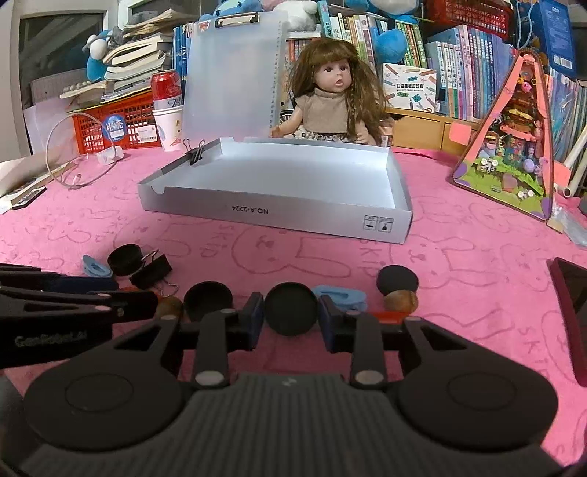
The straight-line distance between the black round lid at (292, 308) and the doll at (332, 95) is 41.7 centimetres.
The distance separating the grey open box at (275, 211) and the pink toy house at (514, 147) is roughly 37.2 centimetres.
Straight-line distance, the nut at (401, 300) to the black disc at (397, 280): 3.1 centimetres.
Of the two, the grey open box at (275, 211) and the pink toy house at (514, 147), the one nearest the camera is the grey open box.
For the black round lid at (292, 308) versus the doll at (332, 95), closer to the camera is the black round lid.
